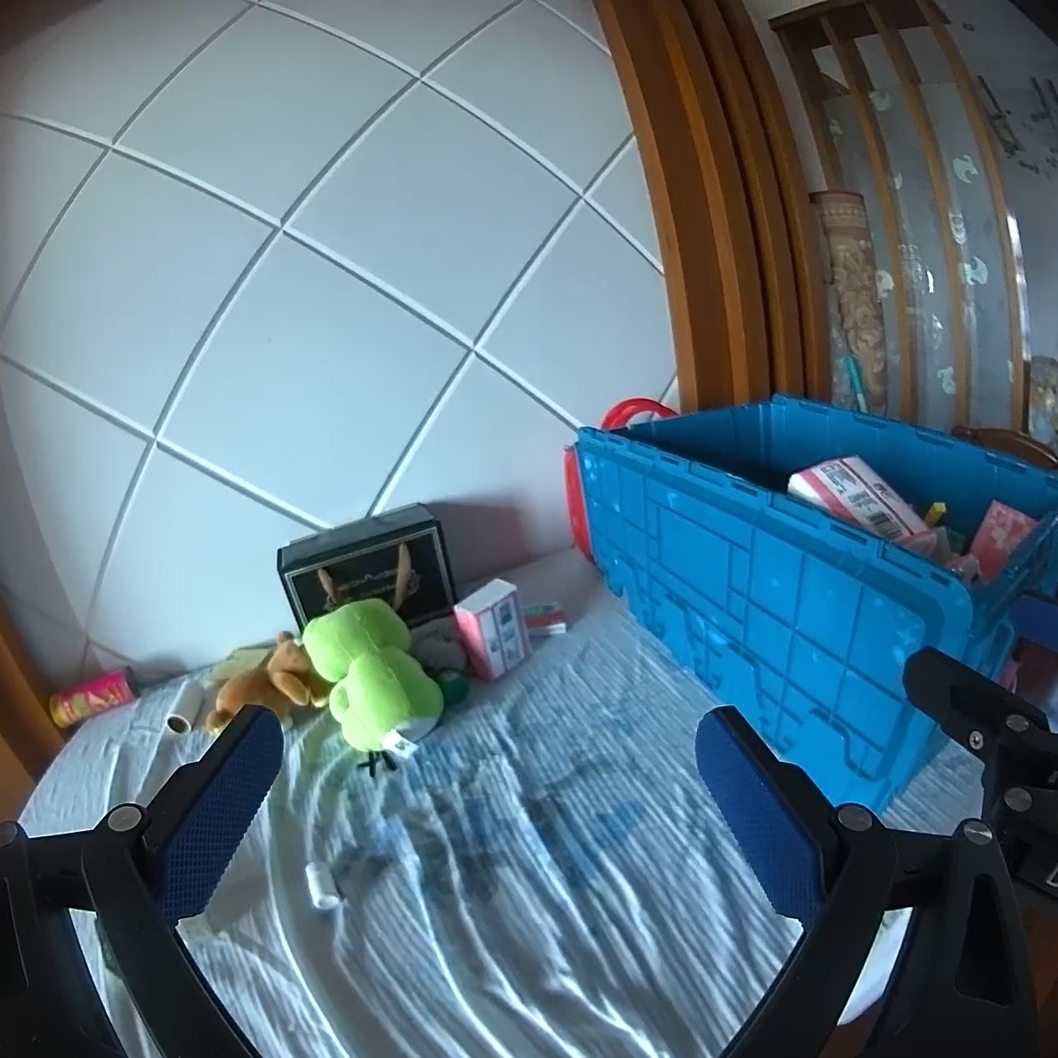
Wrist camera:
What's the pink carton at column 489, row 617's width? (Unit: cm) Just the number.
9.2

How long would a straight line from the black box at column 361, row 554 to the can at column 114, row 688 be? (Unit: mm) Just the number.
562

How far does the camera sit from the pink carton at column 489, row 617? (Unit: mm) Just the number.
678

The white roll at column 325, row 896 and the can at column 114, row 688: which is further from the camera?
can

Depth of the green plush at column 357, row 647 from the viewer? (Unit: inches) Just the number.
24.3

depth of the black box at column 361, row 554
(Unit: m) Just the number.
0.794

